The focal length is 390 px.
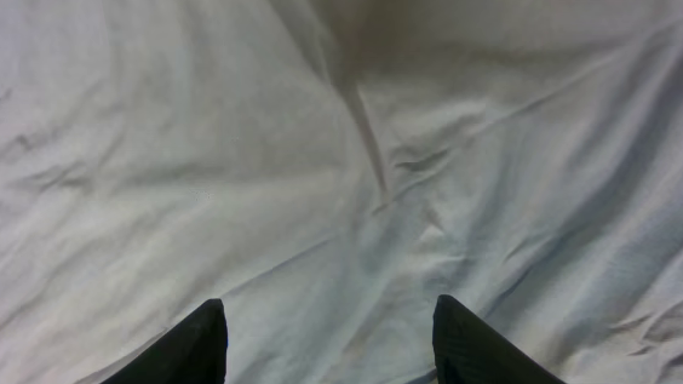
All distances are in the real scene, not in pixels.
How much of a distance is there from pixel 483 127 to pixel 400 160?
4.0cm

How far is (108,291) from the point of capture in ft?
0.86

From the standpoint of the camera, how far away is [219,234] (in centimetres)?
22.8

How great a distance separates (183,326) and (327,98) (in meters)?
0.14

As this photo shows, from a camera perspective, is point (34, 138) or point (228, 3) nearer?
point (228, 3)

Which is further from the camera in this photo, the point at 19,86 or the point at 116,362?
the point at 116,362

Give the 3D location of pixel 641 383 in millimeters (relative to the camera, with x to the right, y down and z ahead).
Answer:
(136, 87, 184)

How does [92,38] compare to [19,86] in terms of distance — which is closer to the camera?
[92,38]

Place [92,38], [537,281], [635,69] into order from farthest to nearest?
[92,38], [537,281], [635,69]

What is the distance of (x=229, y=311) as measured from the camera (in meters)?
0.24

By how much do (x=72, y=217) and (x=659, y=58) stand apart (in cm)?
33.0

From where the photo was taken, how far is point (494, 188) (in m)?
0.18

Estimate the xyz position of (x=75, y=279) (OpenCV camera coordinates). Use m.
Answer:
(-0.187, 0.062, 0.269)

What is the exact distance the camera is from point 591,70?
0.16 meters

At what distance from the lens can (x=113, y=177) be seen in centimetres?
24.1

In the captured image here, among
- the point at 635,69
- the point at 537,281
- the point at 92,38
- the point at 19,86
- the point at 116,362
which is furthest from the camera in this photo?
the point at 116,362

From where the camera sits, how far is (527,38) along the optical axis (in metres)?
0.17

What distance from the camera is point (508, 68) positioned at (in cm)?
17.0

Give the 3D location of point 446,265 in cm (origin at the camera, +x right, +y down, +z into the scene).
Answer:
(5.2, 3.6, 19.7)

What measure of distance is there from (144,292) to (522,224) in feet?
0.75

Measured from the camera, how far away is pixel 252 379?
0.805 ft

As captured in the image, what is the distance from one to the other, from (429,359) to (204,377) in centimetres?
15.8

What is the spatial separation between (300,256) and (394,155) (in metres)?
0.08
